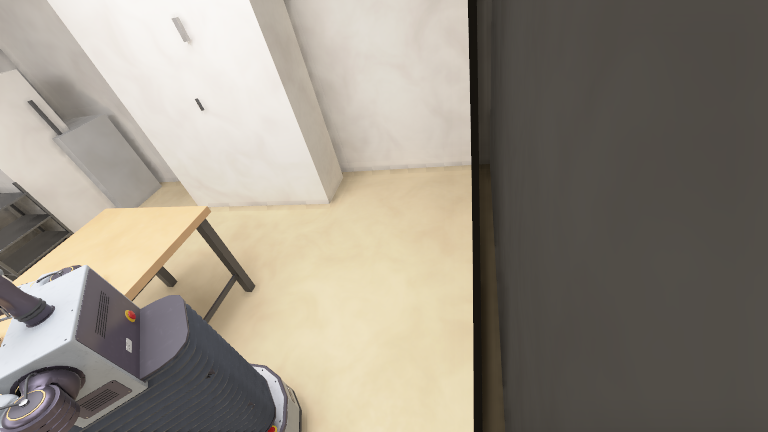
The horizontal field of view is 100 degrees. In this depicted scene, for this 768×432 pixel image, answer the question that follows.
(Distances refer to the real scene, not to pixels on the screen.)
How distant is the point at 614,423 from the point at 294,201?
3176mm

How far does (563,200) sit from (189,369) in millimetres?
1213

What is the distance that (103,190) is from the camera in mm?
3592

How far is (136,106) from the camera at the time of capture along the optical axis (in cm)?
283.5

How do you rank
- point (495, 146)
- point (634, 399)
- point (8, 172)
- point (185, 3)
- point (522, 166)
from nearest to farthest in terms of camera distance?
1. point (634, 399)
2. point (522, 166)
3. point (495, 146)
4. point (185, 3)
5. point (8, 172)

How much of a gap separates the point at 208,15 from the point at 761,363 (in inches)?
111.63

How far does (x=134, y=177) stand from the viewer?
3861mm

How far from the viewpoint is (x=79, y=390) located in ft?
2.785

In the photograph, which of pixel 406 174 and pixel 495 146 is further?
pixel 406 174

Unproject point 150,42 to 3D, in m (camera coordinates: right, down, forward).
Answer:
(-1.739, -1.292, 2.406)

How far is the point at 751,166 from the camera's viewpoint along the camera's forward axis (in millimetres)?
123

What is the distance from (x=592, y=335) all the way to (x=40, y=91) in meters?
5.522

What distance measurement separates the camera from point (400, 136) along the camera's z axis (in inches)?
122.74

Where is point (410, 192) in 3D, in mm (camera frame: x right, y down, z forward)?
(248, -220, 3027)

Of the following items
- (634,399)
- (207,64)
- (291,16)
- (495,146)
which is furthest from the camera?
(291,16)

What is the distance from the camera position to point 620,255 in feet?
0.786

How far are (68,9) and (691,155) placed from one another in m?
3.621

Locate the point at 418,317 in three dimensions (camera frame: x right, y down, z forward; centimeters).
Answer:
(21.7, 63.7, 202.8)

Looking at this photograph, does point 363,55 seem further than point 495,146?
Yes

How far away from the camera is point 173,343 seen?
1047 millimetres

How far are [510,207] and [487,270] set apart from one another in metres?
1.203

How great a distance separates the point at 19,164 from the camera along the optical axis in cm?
297.0

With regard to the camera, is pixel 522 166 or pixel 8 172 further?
pixel 8 172
